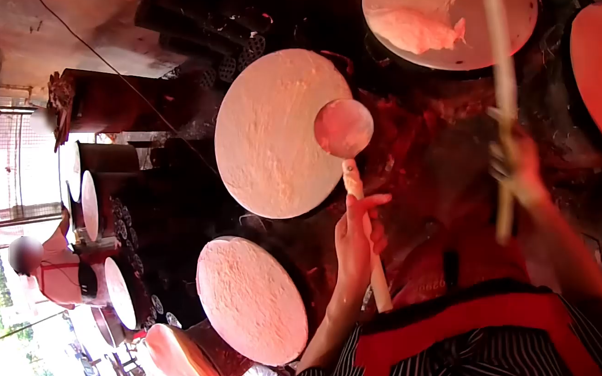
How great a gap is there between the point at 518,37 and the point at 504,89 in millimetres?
145

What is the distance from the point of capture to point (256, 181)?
641 mm

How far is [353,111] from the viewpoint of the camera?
0.438 m

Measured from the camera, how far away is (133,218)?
52.71 inches

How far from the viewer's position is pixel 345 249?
354mm

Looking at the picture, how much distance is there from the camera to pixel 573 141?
42.6 centimetres

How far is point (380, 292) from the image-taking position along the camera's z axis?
0.345 m

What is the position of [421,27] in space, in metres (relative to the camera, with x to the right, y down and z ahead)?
(0.210, -0.303, 0.431)

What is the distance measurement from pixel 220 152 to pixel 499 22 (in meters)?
0.671

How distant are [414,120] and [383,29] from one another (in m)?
0.563

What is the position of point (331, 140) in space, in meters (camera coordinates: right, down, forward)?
(0.049, -0.079, 0.464)

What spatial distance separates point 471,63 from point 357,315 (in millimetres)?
472

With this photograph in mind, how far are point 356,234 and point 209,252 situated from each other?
0.541 meters

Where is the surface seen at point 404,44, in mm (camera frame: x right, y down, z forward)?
(187, -277, 465)

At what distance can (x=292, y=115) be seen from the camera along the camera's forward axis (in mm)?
586

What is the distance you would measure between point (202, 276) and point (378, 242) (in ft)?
2.006

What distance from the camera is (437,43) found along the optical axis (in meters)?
0.431

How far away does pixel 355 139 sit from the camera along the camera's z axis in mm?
460
